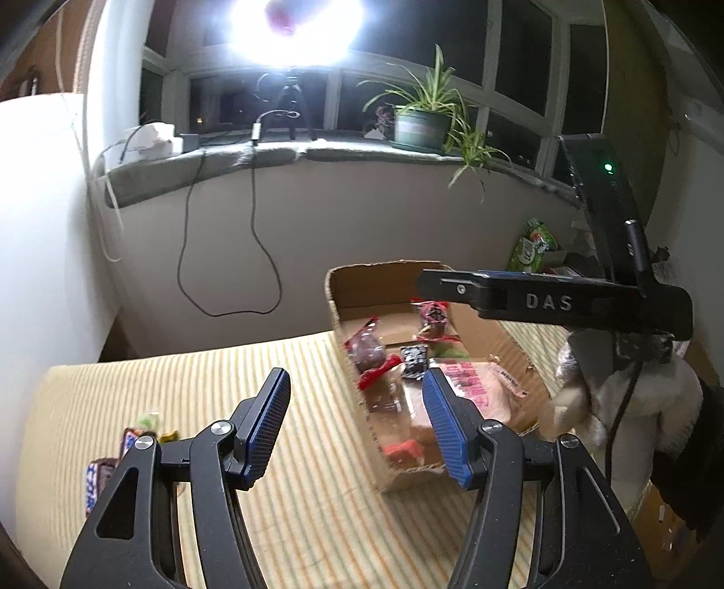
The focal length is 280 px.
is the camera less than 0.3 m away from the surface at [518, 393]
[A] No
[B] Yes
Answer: B
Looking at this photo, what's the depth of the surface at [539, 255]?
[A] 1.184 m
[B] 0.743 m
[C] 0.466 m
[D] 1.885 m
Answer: B
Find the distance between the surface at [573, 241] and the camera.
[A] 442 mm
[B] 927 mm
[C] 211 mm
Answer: B
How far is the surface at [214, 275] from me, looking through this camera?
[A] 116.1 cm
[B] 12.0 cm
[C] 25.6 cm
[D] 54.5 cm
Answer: D
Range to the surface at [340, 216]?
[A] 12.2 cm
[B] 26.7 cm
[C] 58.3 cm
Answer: C
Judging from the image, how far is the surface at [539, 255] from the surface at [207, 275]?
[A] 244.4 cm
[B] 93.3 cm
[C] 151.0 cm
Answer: B
